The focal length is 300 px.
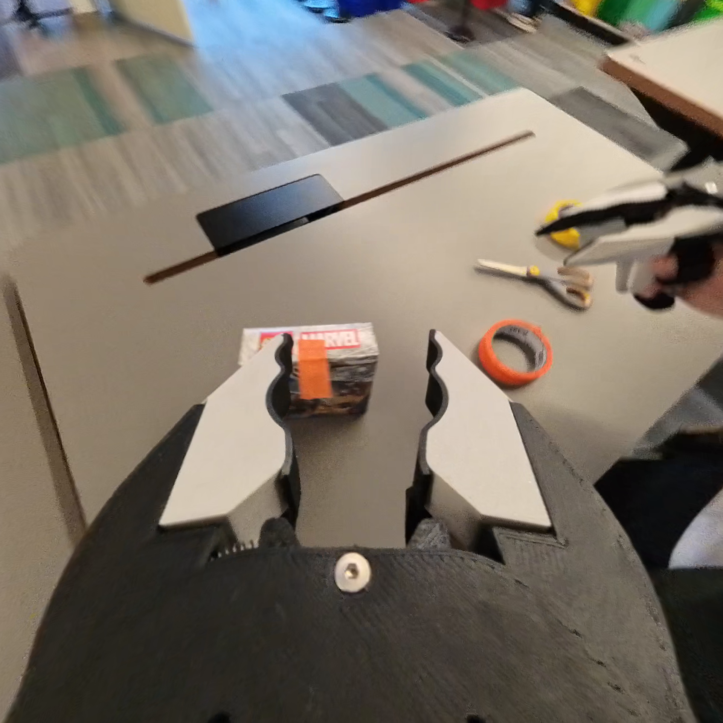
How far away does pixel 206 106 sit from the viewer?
201.6cm

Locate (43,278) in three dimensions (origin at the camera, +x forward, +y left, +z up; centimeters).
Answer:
(45.9, 48.1, 12.6)

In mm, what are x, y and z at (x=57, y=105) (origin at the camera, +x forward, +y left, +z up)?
(1902, 1904, 1605)

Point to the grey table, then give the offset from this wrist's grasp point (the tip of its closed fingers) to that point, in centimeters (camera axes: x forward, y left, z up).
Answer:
(156, 352), offset (26.7, 28.3, -0.2)

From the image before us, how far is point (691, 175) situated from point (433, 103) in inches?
104.61

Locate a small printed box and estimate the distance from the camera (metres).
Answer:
[344, 387], 0.316 metres

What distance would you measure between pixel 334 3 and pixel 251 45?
1.221 metres

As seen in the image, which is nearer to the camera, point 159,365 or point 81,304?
point 159,365

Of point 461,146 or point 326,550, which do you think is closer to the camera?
point 326,550

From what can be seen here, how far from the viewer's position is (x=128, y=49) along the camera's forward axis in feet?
7.433

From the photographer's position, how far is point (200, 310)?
453 mm

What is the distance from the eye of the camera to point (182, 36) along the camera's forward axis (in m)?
2.349

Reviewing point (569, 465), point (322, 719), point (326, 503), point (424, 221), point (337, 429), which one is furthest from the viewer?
point (424, 221)

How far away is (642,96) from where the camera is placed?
87.7cm

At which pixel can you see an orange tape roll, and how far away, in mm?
(515, 352), 460 mm

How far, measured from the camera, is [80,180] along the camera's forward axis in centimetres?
162.8

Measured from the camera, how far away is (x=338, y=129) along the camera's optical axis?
6.589ft

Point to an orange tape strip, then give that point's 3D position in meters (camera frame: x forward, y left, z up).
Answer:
(313,369), at (0.262, 0.042, -0.007)

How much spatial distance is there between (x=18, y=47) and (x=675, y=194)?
3931 millimetres

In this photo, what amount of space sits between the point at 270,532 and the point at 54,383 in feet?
1.651

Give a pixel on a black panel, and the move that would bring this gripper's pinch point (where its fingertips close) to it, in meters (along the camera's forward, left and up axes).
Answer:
[270, 211], offset (0.402, 0.166, 0.260)

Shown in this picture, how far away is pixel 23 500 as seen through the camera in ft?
1.203
